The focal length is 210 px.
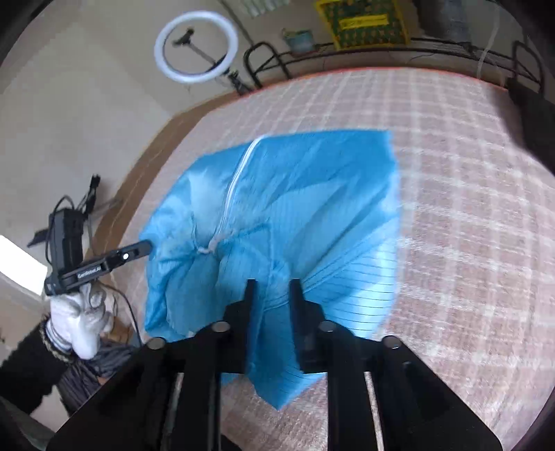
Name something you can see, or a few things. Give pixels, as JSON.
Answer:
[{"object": "ring light", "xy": [196, 47]}]

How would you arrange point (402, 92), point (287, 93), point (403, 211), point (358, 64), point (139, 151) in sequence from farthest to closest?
point (139, 151), point (358, 64), point (287, 93), point (402, 92), point (403, 211)

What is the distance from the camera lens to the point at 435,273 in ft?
0.465

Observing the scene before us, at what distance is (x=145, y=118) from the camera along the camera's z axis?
2.169m

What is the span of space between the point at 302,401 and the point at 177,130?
92.61 inches

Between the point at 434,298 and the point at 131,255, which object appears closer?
the point at 434,298

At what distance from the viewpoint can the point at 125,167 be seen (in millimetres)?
2156

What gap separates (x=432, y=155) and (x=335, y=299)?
7.95 inches

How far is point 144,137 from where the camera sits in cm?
224.4

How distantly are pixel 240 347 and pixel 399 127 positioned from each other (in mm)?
299

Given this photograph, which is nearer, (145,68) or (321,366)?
(321,366)

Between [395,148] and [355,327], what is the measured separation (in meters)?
0.210

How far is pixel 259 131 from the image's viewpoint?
384 millimetres

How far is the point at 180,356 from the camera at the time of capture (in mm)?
64

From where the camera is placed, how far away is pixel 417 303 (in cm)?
14.1

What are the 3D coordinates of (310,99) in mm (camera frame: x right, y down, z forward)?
(71, -257, 360)

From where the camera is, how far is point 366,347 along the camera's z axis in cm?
6.8

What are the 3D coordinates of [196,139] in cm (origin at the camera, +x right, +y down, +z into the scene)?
(-23.6, -27.9, 58.2)
